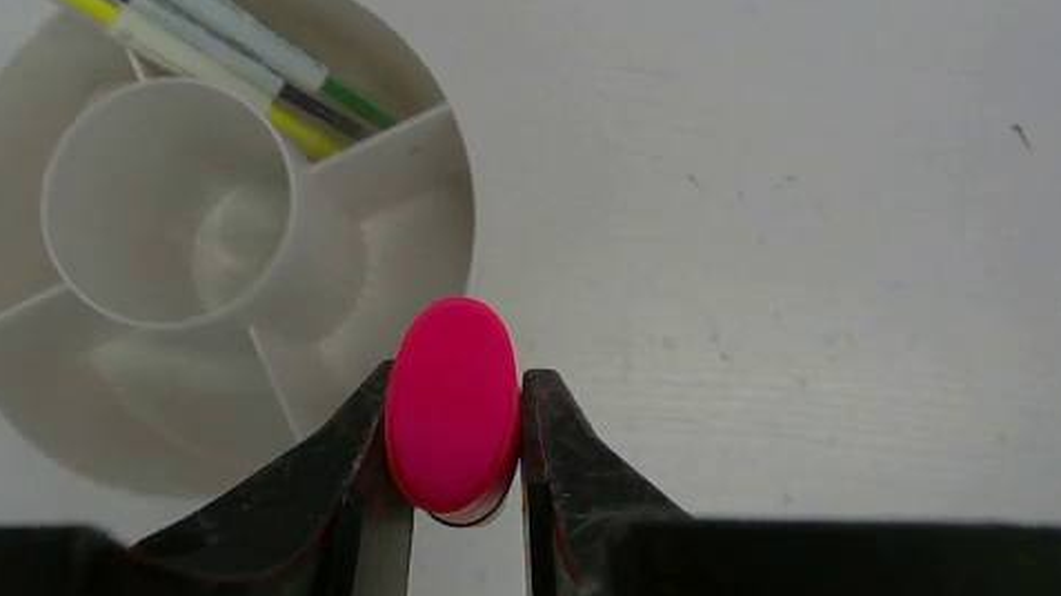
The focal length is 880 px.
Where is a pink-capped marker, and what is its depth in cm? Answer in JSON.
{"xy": [454, 390], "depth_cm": 12.0}
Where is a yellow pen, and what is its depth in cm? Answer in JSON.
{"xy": [156, 30], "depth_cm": 23.5}
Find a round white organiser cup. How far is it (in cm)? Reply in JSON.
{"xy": [310, 259], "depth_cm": 22.9}
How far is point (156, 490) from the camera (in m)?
0.225
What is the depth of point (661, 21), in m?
0.335
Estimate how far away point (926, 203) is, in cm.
32.4
